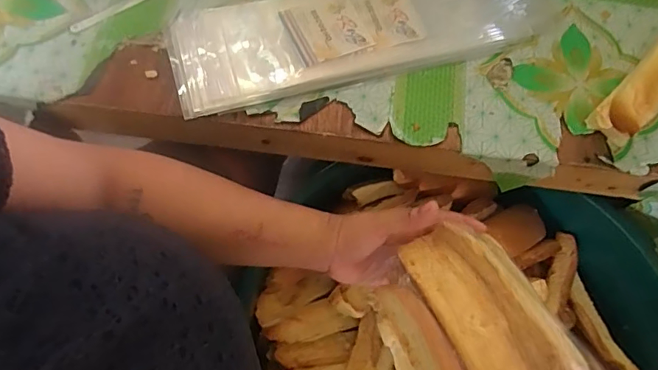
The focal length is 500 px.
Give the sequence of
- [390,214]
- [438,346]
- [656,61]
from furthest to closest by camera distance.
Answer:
[656,61] → [390,214] → [438,346]

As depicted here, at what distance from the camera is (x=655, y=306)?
0.54 metres

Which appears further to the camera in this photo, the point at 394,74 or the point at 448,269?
the point at 394,74

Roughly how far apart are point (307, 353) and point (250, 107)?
0.833 feet

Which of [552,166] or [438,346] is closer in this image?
[438,346]

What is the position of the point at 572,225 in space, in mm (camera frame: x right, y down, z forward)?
(284, 47, 584)

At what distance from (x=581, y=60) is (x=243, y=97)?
0.33m

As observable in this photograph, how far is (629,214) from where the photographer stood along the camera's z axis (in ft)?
1.79

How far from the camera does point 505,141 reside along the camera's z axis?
0.45 m

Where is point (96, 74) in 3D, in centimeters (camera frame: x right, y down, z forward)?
(-21.4, -10.3, 46.0)

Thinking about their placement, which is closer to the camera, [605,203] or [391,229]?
[391,229]

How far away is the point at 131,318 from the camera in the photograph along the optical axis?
0.21 meters

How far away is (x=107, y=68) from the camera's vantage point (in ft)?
1.52

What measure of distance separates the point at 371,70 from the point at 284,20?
96 millimetres

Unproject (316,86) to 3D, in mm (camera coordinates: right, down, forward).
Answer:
(-11, -92, 462)

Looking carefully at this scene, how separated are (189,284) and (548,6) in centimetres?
47.0

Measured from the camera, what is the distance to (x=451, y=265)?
1.302ft

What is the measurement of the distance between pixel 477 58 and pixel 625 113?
0.453ft

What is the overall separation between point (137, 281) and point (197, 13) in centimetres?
32.1

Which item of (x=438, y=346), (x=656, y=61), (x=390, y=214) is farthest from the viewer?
(x=656, y=61)

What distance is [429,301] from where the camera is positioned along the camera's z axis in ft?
1.27

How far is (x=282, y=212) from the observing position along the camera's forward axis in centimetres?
41.9

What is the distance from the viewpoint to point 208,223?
384mm
